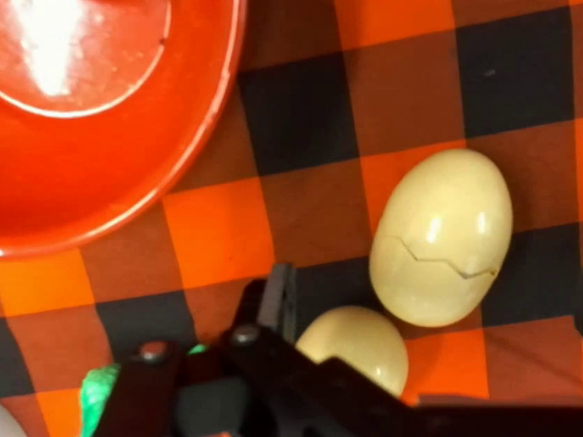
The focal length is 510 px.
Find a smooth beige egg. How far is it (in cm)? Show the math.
Position in the image: (446, 224)
Opposite edges: (409, 322), (477, 152)
Size in pixels = √((477 - 409)² + (322 - 152)²) = 183 px
Physical size ≈ 6.0 cm
Distance = focal length · physical size / size in pixels = 510 · 6.0 / 183 = 16.7 cm
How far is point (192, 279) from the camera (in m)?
0.21
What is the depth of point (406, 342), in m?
0.22
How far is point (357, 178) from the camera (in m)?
0.20
